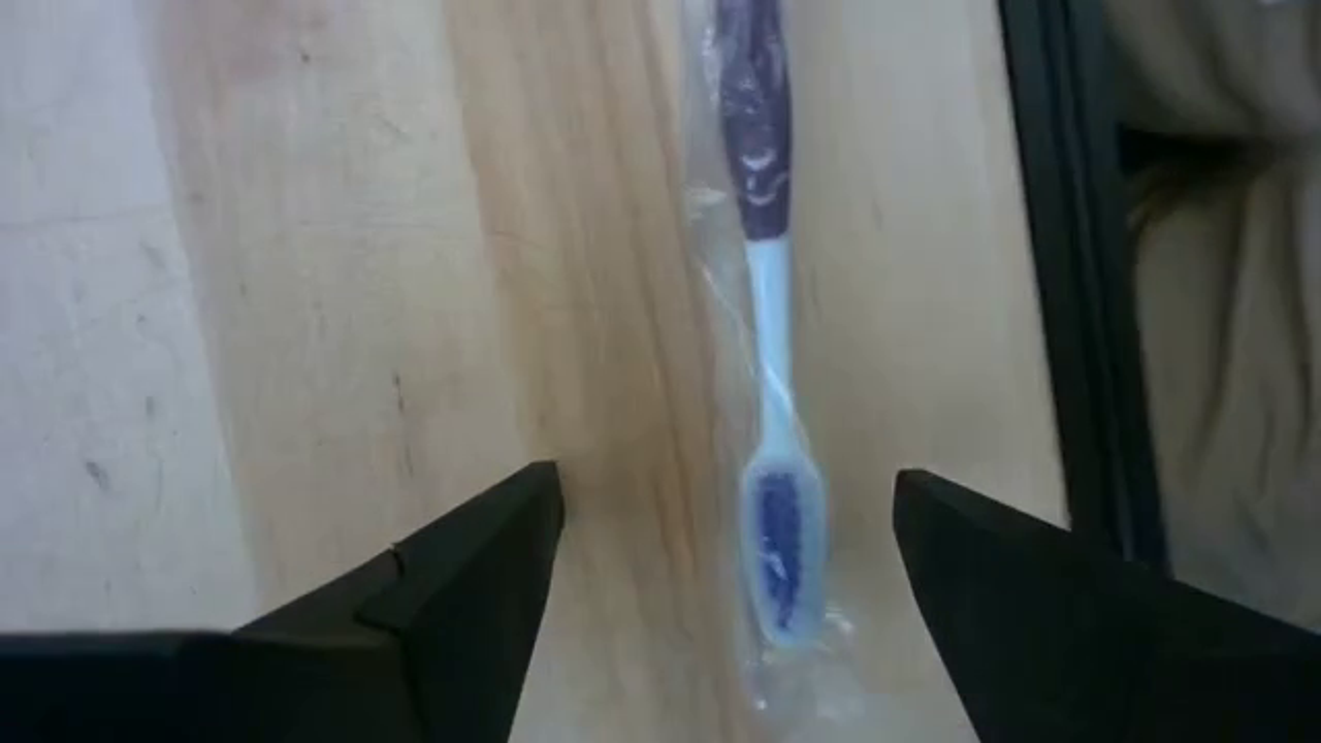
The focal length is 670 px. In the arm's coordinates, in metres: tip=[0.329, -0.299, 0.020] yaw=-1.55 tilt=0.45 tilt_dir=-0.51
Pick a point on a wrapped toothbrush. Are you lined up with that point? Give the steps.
Wrapped toothbrush: pixel (768, 393)
Where the gripper would land: (716, 489)
Gap right in the image ~ 0.008 m
Gap up in the image ~ 0.017 m
Image right, in the arm's axes = (cos(yaw), sin(yaw)) = (cos(-1.55), sin(-1.55)) = (0.021, -1.000)
Image up, in the arm's axes = (-sin(yaw), cos(yaw)) = (1.000, 0.021)
Move = gap right * image right + gap up * image up = 0.008 * (0.021, -1.000) + 0.017 * (1.000, 0.021) = (0.017, -0.008) m
Goal = tip + move = (0.329, -0.299) + (0.017, -0.008) = (0.346, -0.307) m
Distance to move = sqrt(0.017**2 + (-0.008)**2) = 0.019 m
Lined up (within 0.02 m)? 0.019 < 0.02, so yes
